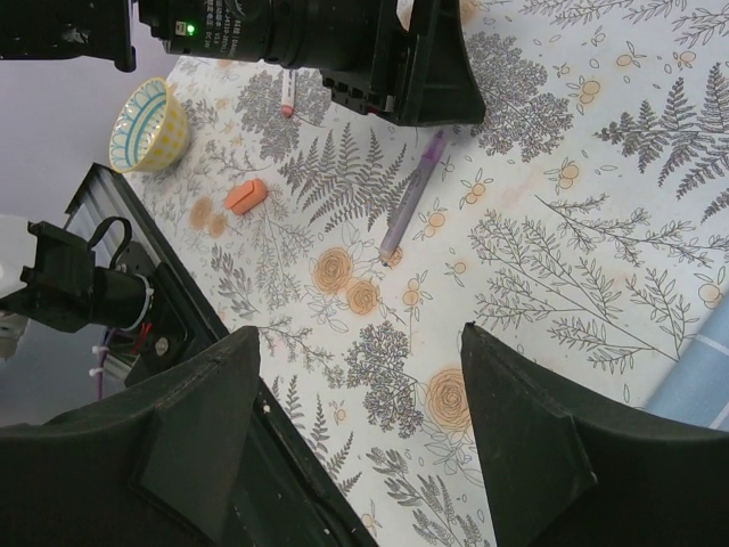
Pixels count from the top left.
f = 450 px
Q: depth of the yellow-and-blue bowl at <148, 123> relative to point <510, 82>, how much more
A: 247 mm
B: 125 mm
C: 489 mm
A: A
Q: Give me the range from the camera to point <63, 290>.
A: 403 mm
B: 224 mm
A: A
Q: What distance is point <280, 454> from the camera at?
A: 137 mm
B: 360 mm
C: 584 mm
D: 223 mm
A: B
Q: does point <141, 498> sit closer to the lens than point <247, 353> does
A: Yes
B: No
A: A
